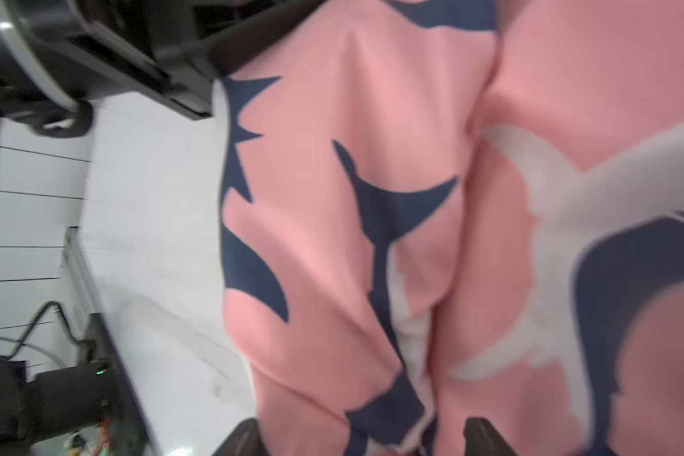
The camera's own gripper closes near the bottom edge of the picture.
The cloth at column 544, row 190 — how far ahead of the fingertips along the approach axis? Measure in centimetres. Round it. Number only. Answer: 5
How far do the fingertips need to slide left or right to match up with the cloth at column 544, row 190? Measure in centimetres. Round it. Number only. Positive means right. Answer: 6
